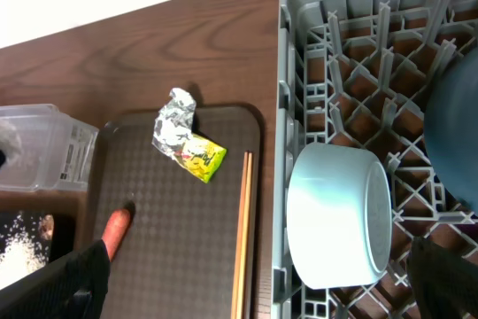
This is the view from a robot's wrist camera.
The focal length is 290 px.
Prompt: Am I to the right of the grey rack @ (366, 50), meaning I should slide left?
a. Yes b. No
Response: b

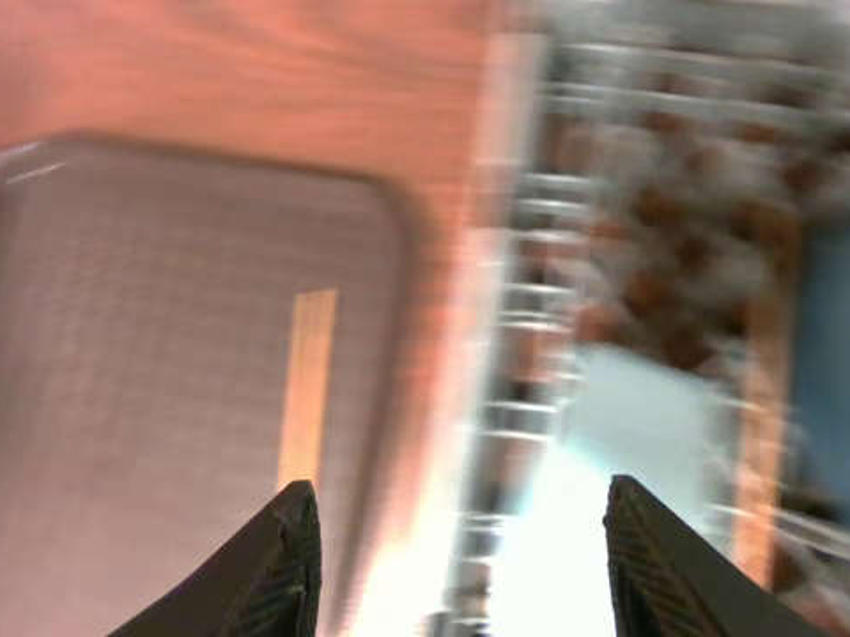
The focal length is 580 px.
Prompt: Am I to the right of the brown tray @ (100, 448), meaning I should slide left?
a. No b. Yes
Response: b

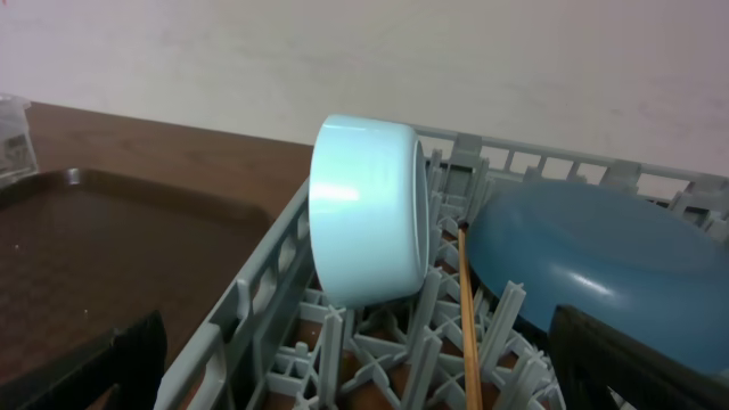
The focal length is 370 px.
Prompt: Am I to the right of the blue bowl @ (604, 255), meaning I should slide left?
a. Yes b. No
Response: b

